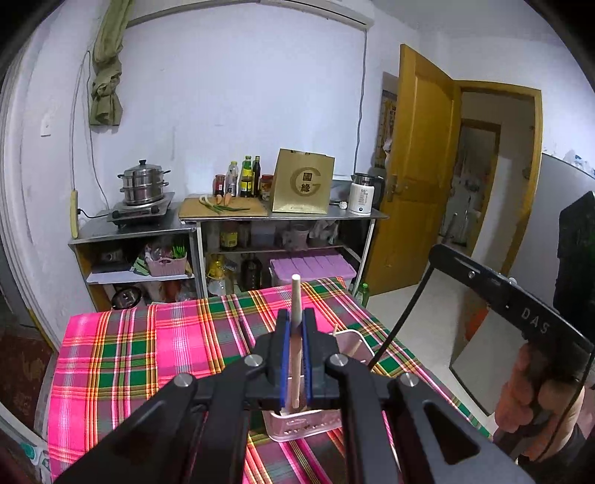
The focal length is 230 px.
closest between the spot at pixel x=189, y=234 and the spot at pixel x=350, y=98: The spot at pixel x=189, y=234
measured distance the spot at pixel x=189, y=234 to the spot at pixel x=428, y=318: 6 ft
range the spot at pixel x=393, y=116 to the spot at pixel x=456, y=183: 8 ft
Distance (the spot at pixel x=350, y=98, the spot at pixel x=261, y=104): 2 ft
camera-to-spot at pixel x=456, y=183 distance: 9 ft
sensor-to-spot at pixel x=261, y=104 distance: 4 ft
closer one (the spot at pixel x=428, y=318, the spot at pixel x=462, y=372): The spot at pixel x=462, y=372
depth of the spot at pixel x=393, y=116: 5 ft
